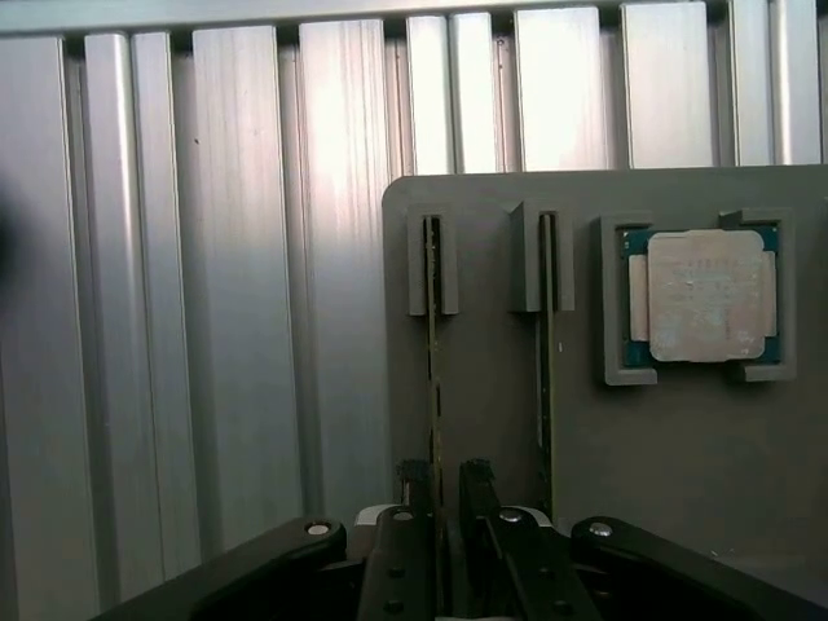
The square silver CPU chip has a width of 4.3 centimetres.
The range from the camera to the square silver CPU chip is 16.6 centimetres.
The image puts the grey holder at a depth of 18.1 centimetres.
